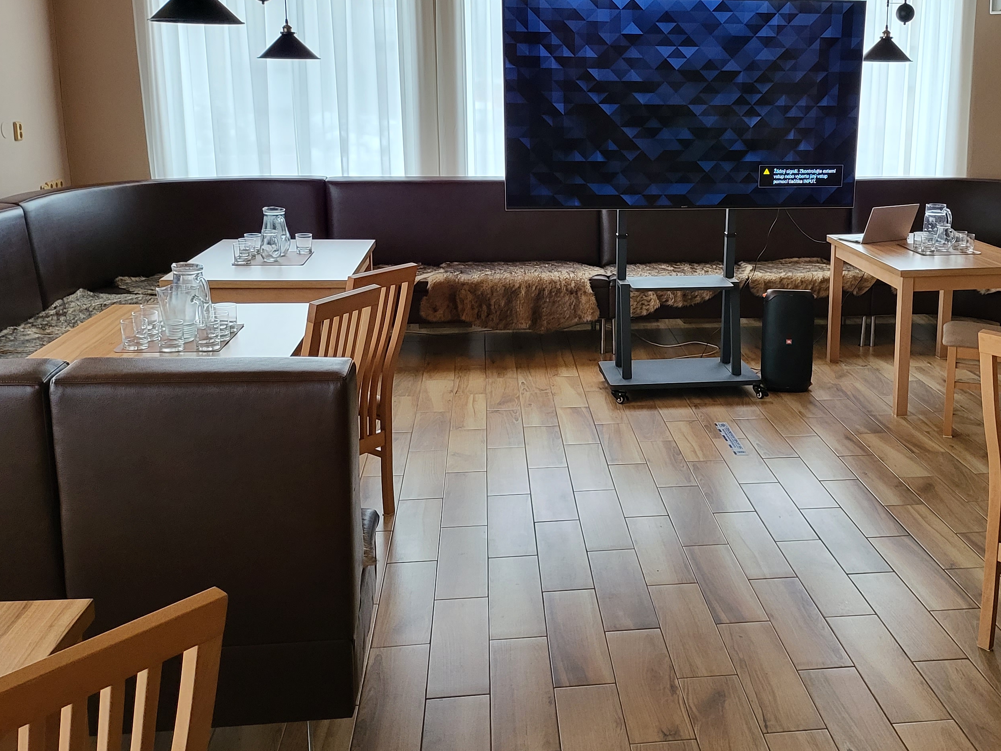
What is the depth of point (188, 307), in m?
3.908
